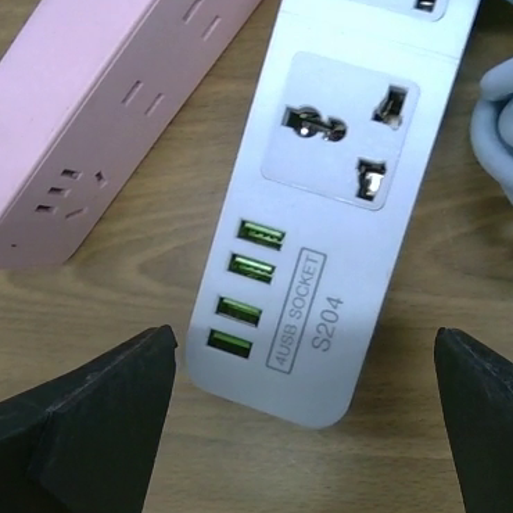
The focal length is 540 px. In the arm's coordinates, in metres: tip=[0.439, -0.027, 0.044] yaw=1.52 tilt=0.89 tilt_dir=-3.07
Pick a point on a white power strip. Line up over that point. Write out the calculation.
White power strip: at (336, 172)
Where the gripper would land: (304, 337)
Gap right in the image: about 0.010 m
Gap up in the image: about 0.044 m
Image right, in the arm's axes = (cos(yaw), sin(yaw)) = (cos(1.52), sin(1.52)) = (0.051, 0.999)
Image up, in the arm's axes = (-sin(yaw), cos(yaw)) = (-0.999, 0.051)
Move = gap right * image right + gap up * image up = 0.010 * (0.051, 0.999) + 0.044 * (-0.999, 0.051) = (-0.043, 0.012) m
Goal = tip + move = (0.439, -0.027) + (-0.043, 0.012) = (0.396, -0.015) m
Length of the move = sqrt((-0.043)^2 + 0.012^2) = 0.045 m
Lined up to begin with (within 0.02 m)? 0.045 >= 0.02, so no
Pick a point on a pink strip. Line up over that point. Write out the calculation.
Pink strip: at (108, 90)
Where the gripper would land: (304, 337)
Gap right in the image: about -0.048 m
Gap up in the image: about 0.066 m
Image right, in the arm's axes = (cos(yaw), sin(yaw)) = (cos(1.52), sin(1.52)) = (0.051, 0.999)
Image up, in the arm's axes = (-sin(yaw), cos(yaw)) = (-0.999, 0.051)
Move = gap right * image right + gap up * image up = -0.048 * (0.051, 0.999) + 0.066 * (-0.999, 0.051) = (-0.068, -0.045) m
Goal = tip + move = (0.439, -0.027) + (-0.068, -0.045) = (0.371, -0.072) m
Length of the move = sqrt((-0.068)^2 + (-0.045)^2) = 0.082 m
Lined up to begin with (within 0.02 m)? 0.082 >= 0.02, so no
